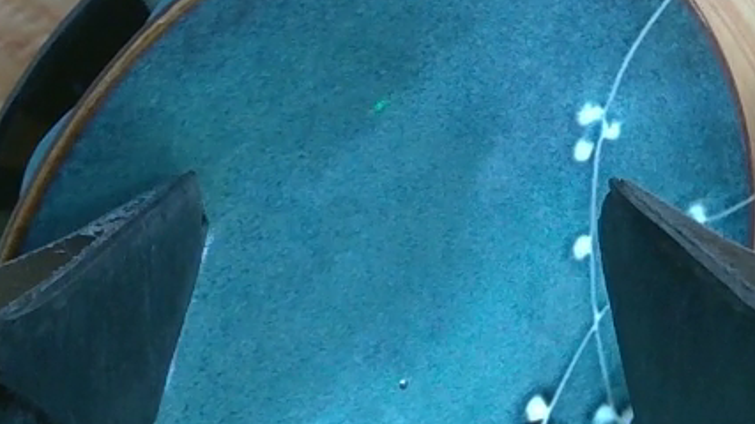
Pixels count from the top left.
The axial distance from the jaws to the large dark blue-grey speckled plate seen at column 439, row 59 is 4 centimeters.
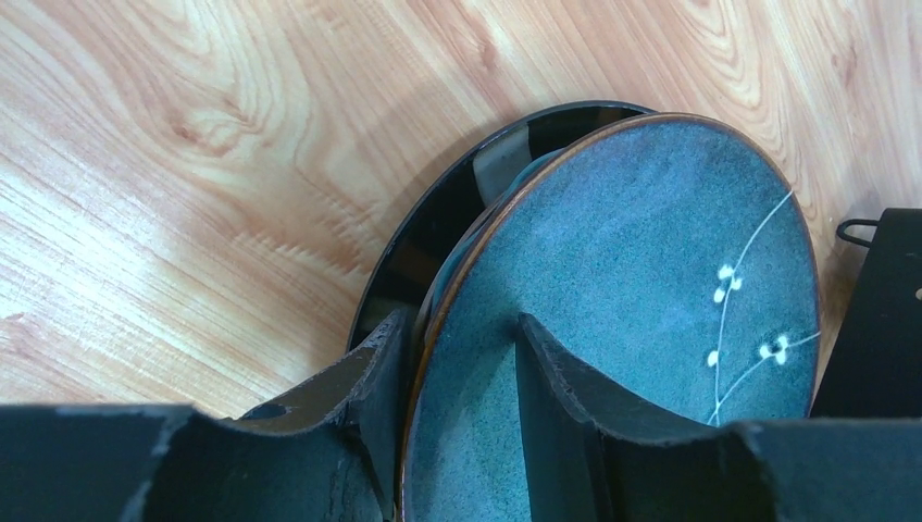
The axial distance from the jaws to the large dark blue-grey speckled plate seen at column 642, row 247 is 3 centimeters.
